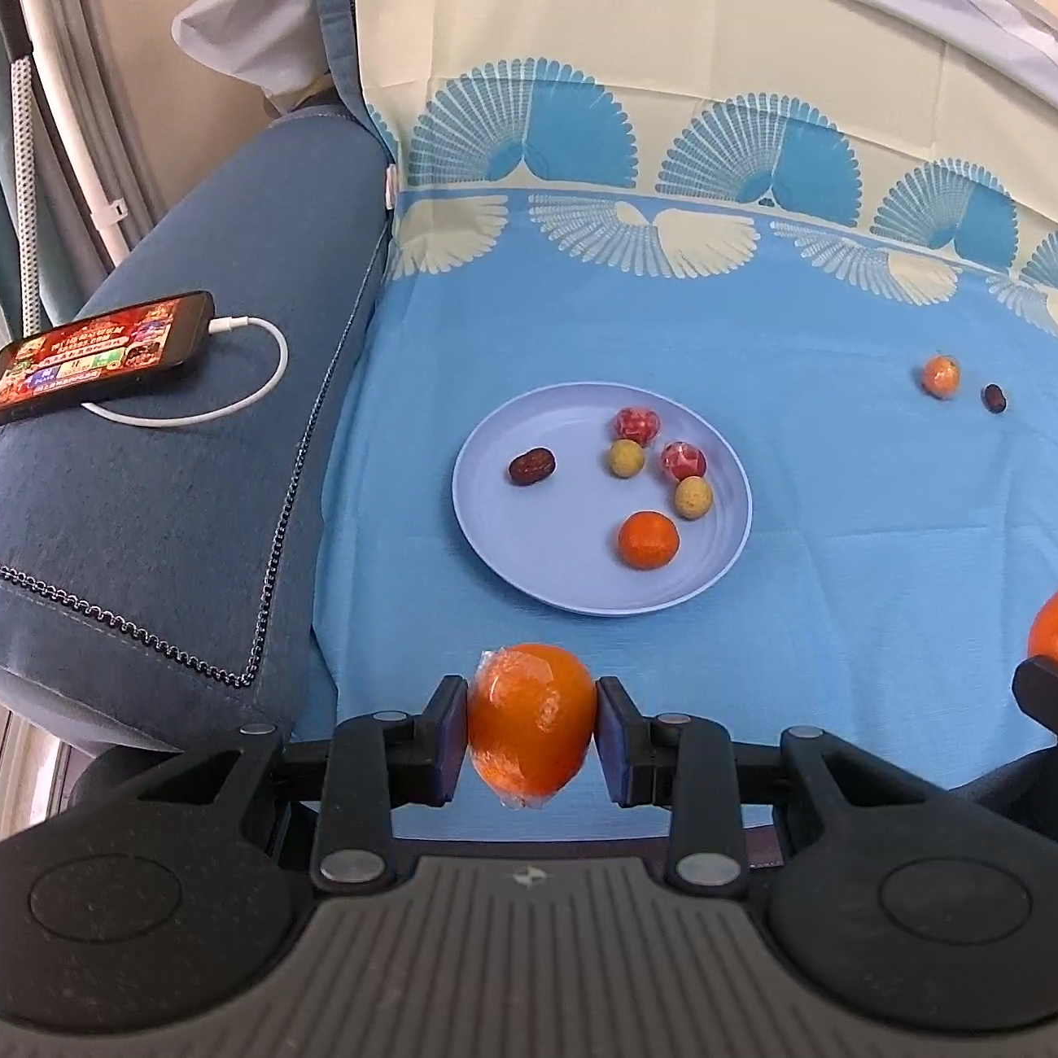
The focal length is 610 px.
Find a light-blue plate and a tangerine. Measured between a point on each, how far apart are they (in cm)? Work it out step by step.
Light-blue plate: at (553, 570), depth: about 37.9 cm
Tangerine: at (648, 539), depth: about 36.8 cm
Difference in the image plane: about 6.1 cm
Depth difference = 37.9 - 36.8 = 1.1 cm
Distance = sqrt(difference in the image plane^2 + depth difference^2) = sqrt(6.1^2 + 1.1^2) = 6.2 cm
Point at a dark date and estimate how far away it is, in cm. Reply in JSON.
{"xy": [994, 397], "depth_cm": 47.7}
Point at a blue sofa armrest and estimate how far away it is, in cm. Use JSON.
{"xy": [146, 530], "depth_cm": 24.3}
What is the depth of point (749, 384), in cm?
49.2
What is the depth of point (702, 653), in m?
0.349
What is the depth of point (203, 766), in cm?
8.1
